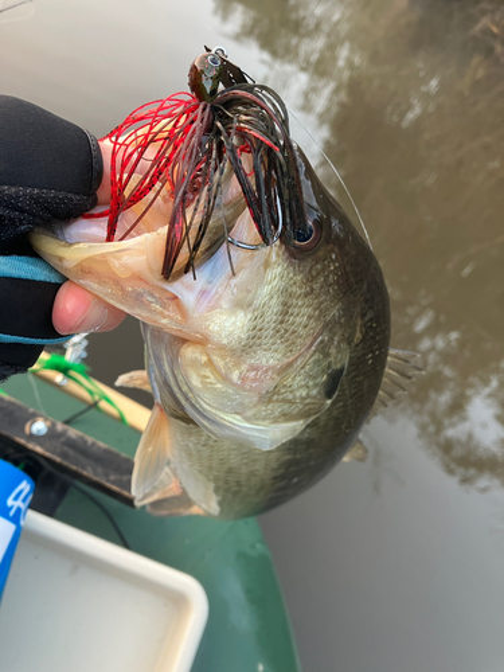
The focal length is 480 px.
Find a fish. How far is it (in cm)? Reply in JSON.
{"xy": [237, 301], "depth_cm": 17.7}
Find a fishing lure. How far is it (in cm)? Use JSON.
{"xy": [206, 155], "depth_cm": 15.2}
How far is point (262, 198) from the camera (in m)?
0.160
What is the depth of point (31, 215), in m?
0.175
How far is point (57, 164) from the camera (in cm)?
18.0
